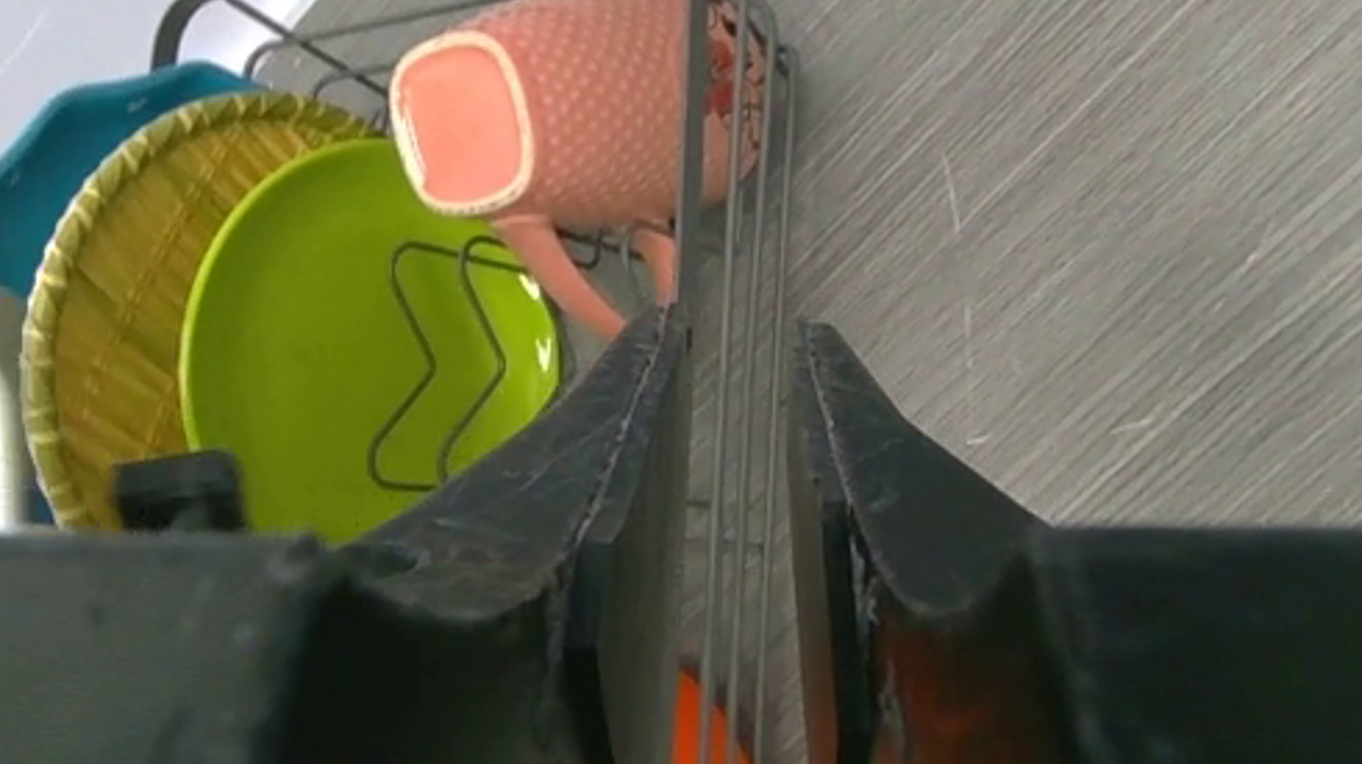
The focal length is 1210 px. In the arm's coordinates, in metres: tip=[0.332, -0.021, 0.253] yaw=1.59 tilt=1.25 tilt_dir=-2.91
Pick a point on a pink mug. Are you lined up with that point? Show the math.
Pink mug: pixel (535, 98)
Going straight down, the gripper lands at: (1186, 490)
Error right in the picture ≈ -0.125 m
Error up in the picture ≈ 0.096 m
Picture right, in the arm's axes = (cos(yaw), sin(yaw)) = (cos(1.59), sin(1.59)) = (-0.019, 1.000)
Picture up, in the arm's axes = (-sin(yaw), cos(yaw)) = (-1.000, -0.019)
Move = error right · picture right + error up · picture up = -0.125 · (-0.019, 1.000) + 0.096 · (-1.000, -0.019) = (-0.094, -0.127) m
Target = tip + move = (0.332, -0.021) + (-0.094, -0.127) = (0.238, -0.148) m
Length of the move = √((-0.094)² + (-0.127)²) = 0.158 m
Lined up (within 0.02 m)? 0.158 ≥ 0.02, so no
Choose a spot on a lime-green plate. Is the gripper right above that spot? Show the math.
Lime-green plate: pixel (307, 368)
Going straight down, the gripper lands at: (1186, 490)
Error right in the picture ≈ -0.231 m
Error up in the picture ≈ 0.037 m
Picture right, in the arm's axes = (cos(yaw), sin(yaw)) = (cos(1.59), sin(1.59)) = (-0.019, 1.000)
Picture up, in the arm's axes = (-sin(yaw), cos(yaw)) = (-1.000, -0.019)
Move = error right · picture right + error up · picture up = -0.231 · (-0.019, 1.000) + 0.037 · (-1.000, -0.019) = (-0.033, -0.232) m
Target = tip + move = (0.332, -0.021) + (-0.033, -0.232) = (0.299, -0.253) m
Length of the move = √((-0.033)² + (-0.232)²) = 0.234 m
Lined up (within 0.02 m)? 0.234 ≥ 0.02, so no
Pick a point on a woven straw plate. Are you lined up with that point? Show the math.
Woven straw plate: pixel (143, 220)
Going straight down, the gripper lands at: (1186, 490)
Error right in the picture ≈ -0.260 m
Error up in the picture ≈ 0.078 m
Picture right, in the arm's axes = (cos(yaw), sin(yaw)) = (cos(1.59), sin(1.59)) = (-0.019, 1.000)
Picture up, in the arm's axes = (-sin(yaw), cos(yaw)) = (-1.000, -0.019)
Move = error right · picture right + error up · picture up = -0.260 · (-0.019, 1.000) + 0.078 · (-1.000, -0.019) = (-0.073, -0.261) m
Target = tip + move = (0.332, -0.021) + (-0.073, -0.261) = (0.259, -0.282) m
Length of the move = √((-0.073)² + (-0.261)²) = 0.271 m
Lined up (within 0.02 m)? 0.271 ≥ 0.02, so no
